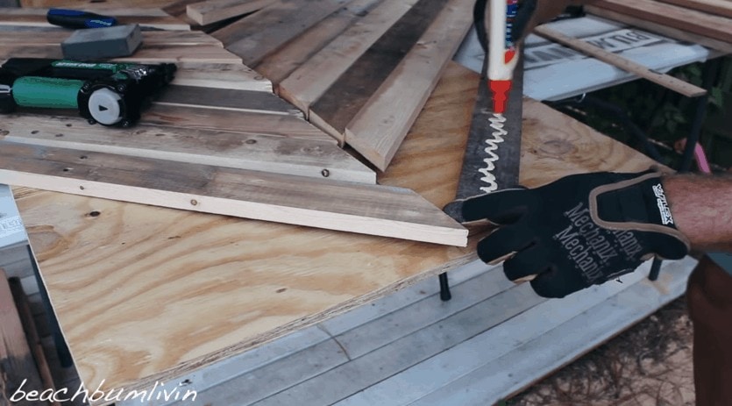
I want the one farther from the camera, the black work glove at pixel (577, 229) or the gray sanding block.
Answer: the gray sanding block
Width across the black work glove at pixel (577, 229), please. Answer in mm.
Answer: 116 mm
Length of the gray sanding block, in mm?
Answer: 108 mm
